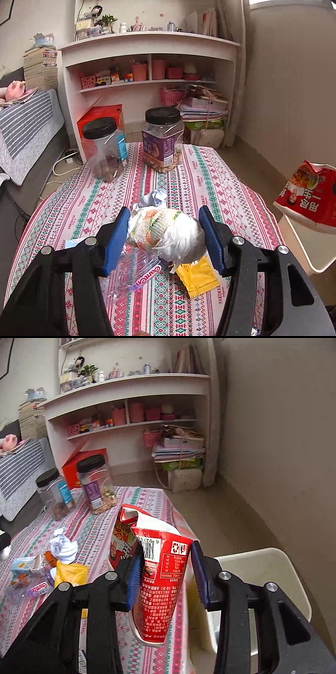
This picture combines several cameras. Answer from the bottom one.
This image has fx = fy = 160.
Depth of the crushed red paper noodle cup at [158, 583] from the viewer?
10 cm.
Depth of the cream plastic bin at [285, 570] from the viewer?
28 cm.
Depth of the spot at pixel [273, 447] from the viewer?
52 cm.
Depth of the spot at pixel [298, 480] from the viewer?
42 cm.
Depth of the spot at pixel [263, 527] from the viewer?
65 cm.
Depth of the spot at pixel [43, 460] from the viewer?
88 cm.
